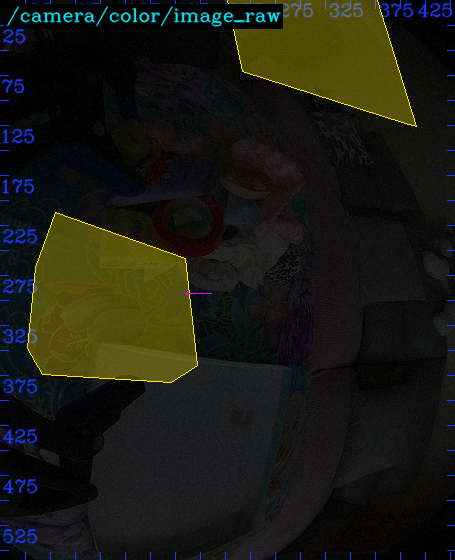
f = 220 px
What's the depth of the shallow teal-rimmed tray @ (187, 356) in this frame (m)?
Estimated at 0.168 metres.
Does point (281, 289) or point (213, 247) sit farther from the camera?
Point (281, 289) is further away.
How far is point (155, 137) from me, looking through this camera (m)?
Point (155, 137) sits about 0.169 metres away.
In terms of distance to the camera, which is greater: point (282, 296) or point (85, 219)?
Point (282, 296) is deeper.
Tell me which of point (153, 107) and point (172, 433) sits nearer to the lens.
Point (172, 433) sits closer.
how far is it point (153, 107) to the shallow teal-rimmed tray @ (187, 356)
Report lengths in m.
About 0.315 metres.
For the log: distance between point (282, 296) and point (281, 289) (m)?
0.010 metres or so.
